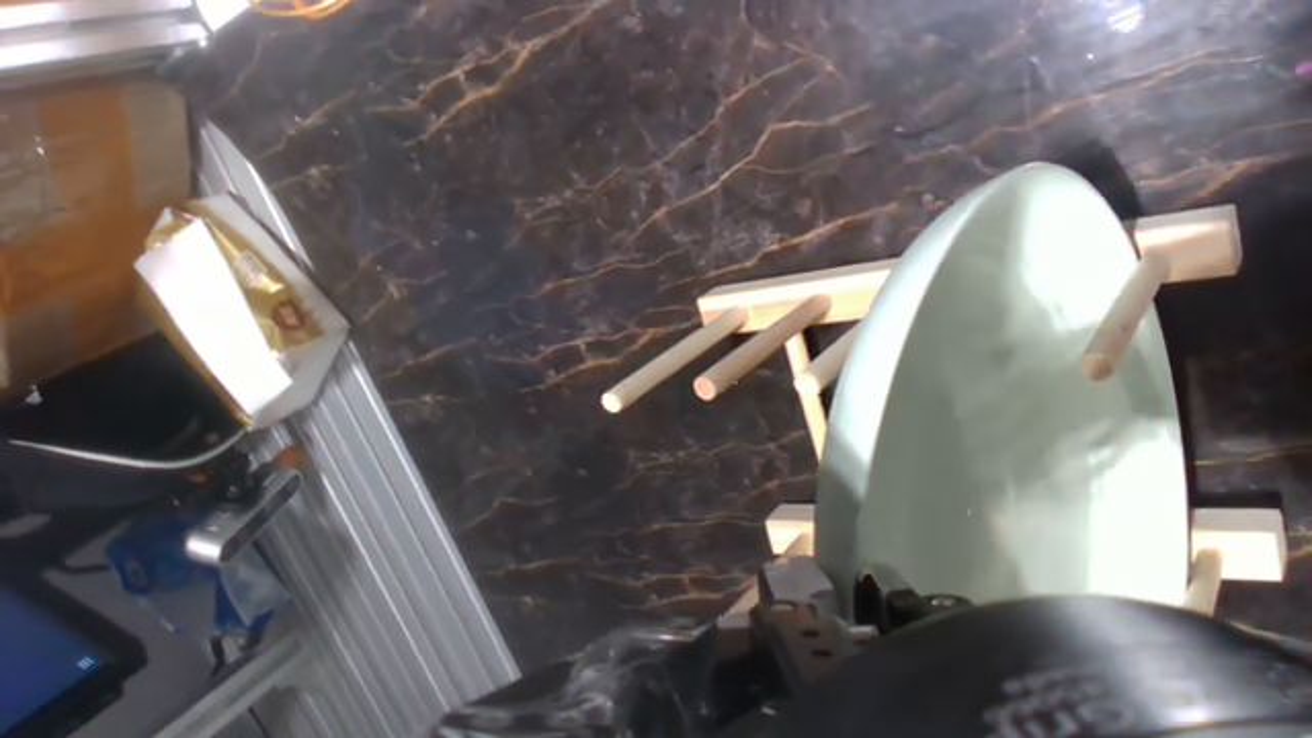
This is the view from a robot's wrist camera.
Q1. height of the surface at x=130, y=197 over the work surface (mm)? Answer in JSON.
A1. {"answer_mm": 45}

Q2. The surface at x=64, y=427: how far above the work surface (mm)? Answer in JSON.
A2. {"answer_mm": 104}

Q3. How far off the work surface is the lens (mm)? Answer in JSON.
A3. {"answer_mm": 367}

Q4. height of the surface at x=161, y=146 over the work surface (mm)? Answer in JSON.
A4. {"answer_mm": 24}

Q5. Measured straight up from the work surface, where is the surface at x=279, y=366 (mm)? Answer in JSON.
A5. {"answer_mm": 54}

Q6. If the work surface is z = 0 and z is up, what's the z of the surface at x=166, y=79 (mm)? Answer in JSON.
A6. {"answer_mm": 31}

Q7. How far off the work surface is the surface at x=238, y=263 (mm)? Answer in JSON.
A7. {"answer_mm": 36}

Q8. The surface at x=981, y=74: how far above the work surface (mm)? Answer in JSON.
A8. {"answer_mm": 0}

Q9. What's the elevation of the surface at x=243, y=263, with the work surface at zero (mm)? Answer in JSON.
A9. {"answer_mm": 33}

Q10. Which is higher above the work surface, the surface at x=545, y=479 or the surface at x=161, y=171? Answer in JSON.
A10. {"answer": "surface at x=161, y=171"}

